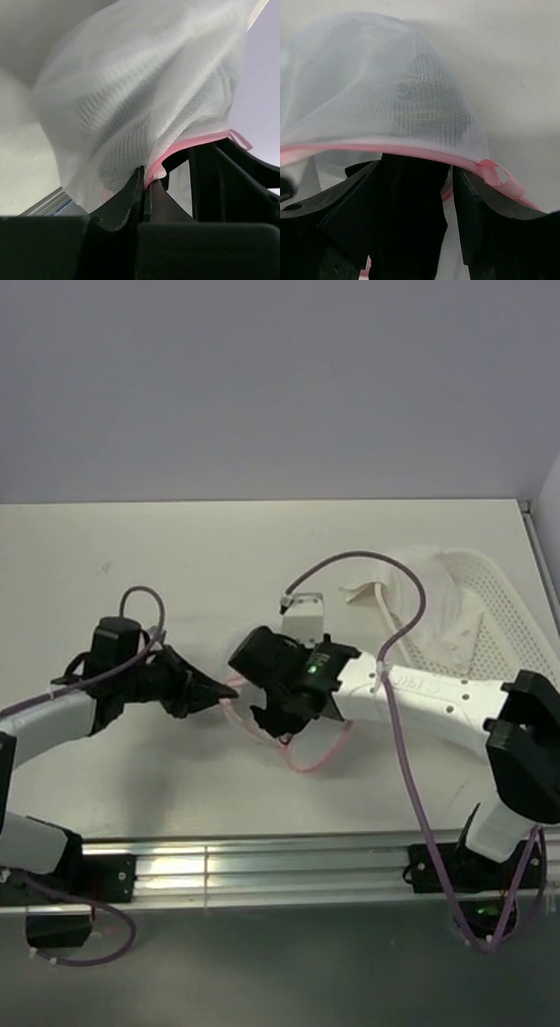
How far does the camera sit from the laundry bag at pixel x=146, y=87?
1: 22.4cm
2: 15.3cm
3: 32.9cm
2
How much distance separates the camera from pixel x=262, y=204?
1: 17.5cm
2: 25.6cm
1
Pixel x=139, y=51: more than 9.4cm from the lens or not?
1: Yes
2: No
1
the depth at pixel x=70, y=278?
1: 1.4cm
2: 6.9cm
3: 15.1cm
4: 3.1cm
4
